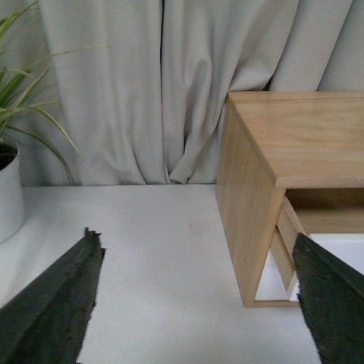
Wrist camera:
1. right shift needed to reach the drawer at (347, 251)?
Yes
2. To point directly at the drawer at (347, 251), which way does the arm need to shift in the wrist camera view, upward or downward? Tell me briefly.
The answer is down.
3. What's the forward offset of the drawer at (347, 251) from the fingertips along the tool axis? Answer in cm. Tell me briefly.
I'd say 10.4 centimetres.
